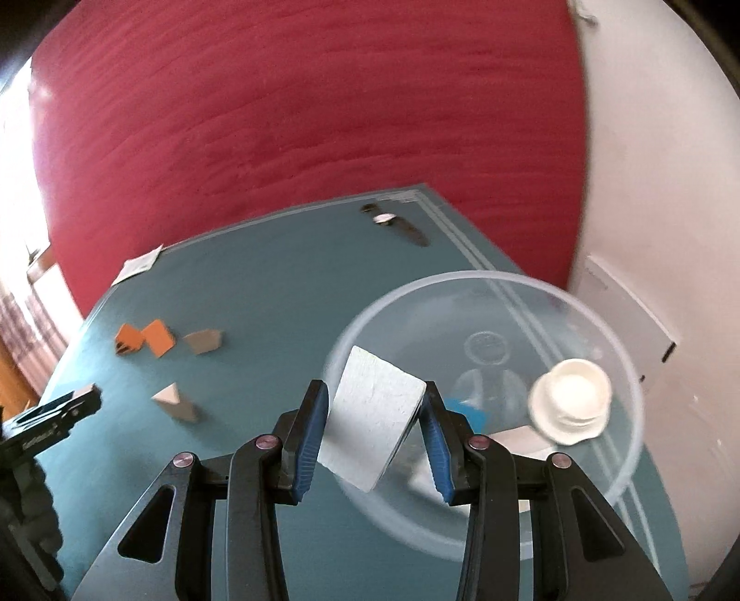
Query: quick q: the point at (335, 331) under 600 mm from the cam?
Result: yes
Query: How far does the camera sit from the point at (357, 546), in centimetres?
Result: That's 12.3 cm.
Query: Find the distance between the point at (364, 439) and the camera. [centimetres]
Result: Around 10.0 cm.
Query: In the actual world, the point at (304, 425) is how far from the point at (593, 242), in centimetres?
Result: About 92.1 cm apart.
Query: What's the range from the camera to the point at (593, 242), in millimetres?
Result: About 645 mm.
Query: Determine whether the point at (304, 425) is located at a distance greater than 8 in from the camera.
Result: no
